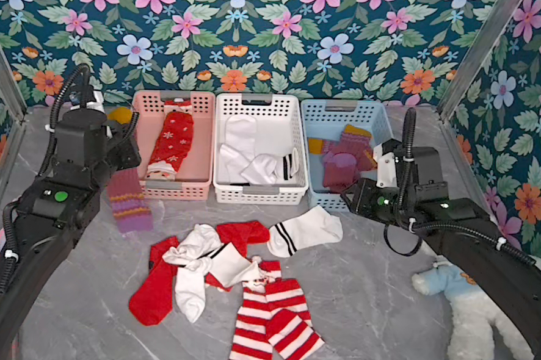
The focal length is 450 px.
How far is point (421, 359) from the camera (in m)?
0.827
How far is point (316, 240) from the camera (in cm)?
98.1
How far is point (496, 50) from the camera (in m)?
1.068
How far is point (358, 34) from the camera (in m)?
1.090
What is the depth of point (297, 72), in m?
1.172
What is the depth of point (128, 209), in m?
0.926
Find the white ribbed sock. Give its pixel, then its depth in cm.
(201, 254), 92.1 cm
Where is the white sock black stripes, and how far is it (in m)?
(290, 162), 1.077 m
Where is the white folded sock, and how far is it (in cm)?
(317, 226), 99.1 cm
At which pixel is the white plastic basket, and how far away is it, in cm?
(258, 158), 110.3 cm
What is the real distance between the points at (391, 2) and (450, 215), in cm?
60.1
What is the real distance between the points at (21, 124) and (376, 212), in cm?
94.4
